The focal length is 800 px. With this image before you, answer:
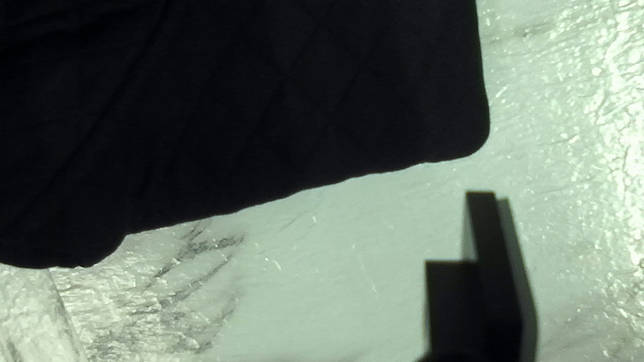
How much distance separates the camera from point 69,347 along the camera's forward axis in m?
0.374

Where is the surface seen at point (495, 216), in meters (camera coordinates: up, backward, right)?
(-0.006, -0.128, 0.028)

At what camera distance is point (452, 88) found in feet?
1.141

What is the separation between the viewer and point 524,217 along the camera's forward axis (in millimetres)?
370

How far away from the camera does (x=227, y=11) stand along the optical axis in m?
0.339

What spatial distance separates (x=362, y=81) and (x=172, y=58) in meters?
0.079

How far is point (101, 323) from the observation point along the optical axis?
0.373m

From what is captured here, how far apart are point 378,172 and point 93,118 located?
0.392ft

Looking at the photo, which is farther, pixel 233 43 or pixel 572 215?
pixel 572 215

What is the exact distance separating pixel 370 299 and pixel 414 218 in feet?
0.142

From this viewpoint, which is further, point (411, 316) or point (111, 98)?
point (411, 316)

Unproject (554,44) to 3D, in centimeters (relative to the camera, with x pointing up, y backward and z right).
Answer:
(6.2, -36.0, 10.6)

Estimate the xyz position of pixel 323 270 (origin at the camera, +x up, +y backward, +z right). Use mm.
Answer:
(-42, -372, 1)

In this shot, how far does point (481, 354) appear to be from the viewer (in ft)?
0.340

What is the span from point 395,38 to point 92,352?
0.649 ft

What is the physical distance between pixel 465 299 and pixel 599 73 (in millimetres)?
271

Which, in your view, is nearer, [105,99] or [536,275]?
[105,99]

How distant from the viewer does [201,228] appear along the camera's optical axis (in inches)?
14.54

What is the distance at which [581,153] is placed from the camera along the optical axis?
367 millimetres

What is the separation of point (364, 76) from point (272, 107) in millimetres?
41

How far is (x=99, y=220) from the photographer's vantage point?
337 mm
